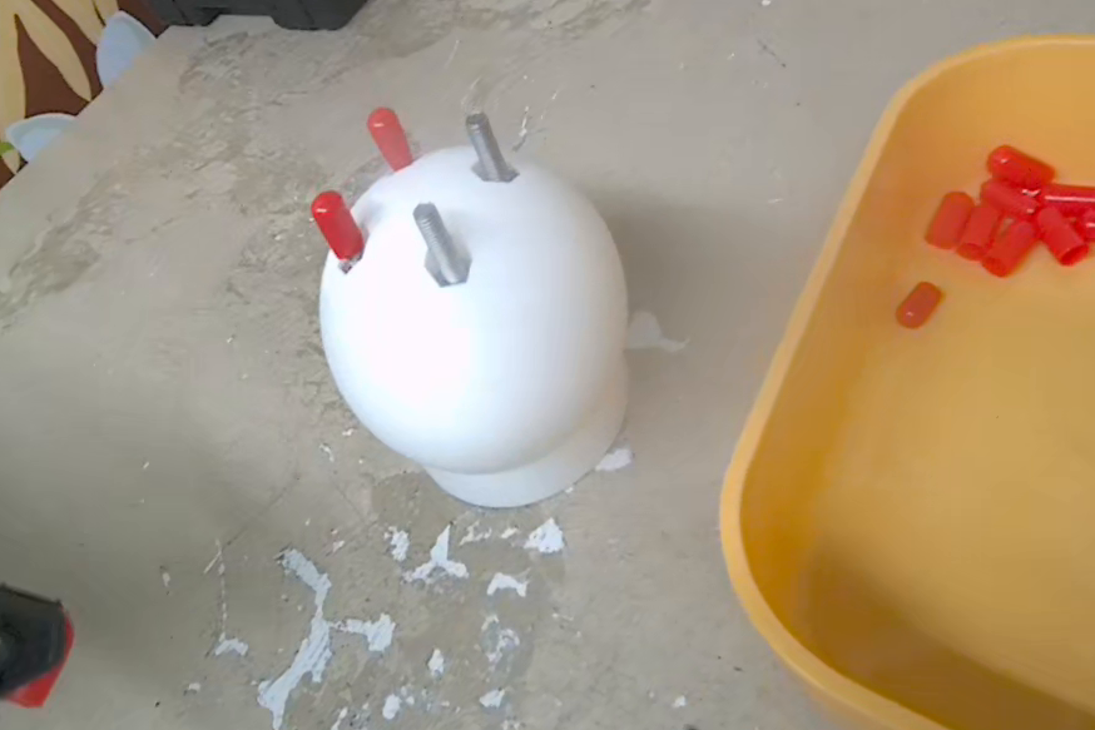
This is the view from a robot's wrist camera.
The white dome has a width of 10.8 cm.
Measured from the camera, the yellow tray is 25.7 cm away.
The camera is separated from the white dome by 27.3 cm.
